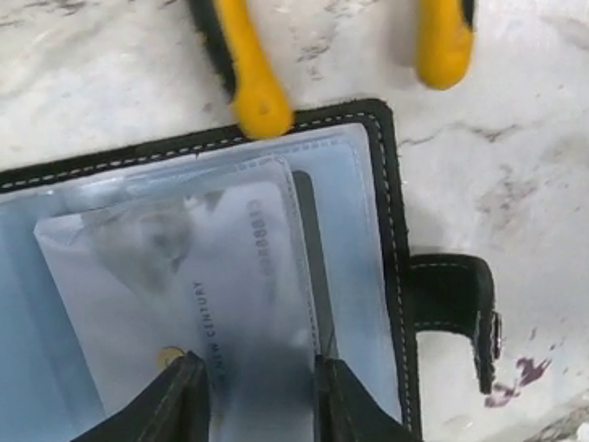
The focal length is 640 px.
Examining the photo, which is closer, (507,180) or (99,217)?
(99,217)

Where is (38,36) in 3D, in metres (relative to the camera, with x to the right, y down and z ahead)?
(-0.052, -0.037, 0.133)

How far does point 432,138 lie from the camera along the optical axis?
0.508 ft

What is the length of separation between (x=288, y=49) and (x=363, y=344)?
0.239 feet

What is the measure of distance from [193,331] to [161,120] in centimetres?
4.7

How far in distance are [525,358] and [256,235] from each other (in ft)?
0.30

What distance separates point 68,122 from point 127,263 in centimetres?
3.3

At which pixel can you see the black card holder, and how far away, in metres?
(390, 204), 0.156 metres

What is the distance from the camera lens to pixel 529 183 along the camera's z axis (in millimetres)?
163

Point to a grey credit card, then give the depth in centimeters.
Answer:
(196, 293), 14.0 centimeters

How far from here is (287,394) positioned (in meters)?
0.15

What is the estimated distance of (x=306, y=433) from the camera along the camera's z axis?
15.3 centimetres

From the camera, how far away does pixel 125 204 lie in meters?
0.14

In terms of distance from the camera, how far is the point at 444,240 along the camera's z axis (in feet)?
0.54

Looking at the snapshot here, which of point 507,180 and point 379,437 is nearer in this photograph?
point 379,437

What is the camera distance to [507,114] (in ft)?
0.51

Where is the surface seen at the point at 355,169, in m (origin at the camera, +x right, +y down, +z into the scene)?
(0.014, -0.012, 0.149)

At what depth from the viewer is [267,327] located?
14.2 cm

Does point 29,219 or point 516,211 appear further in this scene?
point 516,211
